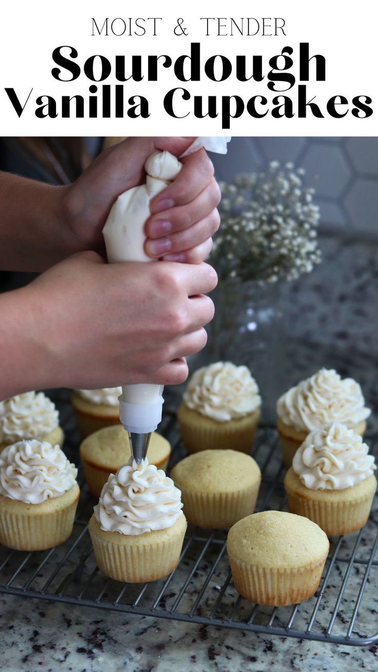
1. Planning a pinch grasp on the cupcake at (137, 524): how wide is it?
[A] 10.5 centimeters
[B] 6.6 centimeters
[B] 6.6 centimeters
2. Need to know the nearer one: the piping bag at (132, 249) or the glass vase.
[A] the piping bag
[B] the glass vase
[A] the piping bag
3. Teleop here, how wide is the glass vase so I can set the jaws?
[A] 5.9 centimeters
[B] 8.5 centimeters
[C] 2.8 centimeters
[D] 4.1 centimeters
[B] 8.5 centimeters
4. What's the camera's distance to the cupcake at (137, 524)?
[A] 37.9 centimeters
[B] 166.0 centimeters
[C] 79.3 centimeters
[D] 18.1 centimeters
[C] 79.3 centimeters
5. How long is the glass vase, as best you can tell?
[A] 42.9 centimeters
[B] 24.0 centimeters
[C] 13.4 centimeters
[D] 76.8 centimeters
[C] 13.4 centimeters
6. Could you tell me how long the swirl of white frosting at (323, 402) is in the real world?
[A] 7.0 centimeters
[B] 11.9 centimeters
[A] 7.0 centimeters
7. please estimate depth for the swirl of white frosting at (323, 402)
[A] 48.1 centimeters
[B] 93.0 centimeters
[B] 93.0 centimeters
